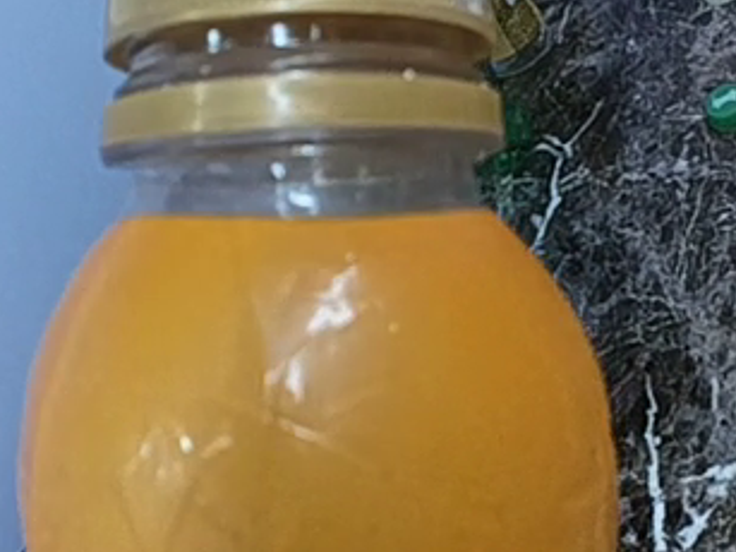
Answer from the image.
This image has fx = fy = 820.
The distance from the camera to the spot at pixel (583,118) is 53.3 centimeters.
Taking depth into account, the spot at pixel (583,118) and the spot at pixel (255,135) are 50.3 centimeters apart.
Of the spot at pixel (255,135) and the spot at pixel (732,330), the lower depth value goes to the spot at pixel (255,135).
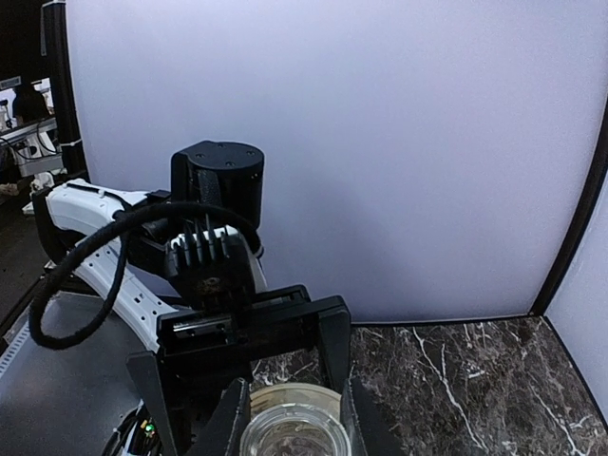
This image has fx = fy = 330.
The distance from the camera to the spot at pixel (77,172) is 48.9 centimeters.
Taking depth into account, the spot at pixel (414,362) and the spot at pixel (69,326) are 70.0 centimeters apart.
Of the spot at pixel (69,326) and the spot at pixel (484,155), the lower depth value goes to the spot at pixel (484,155).
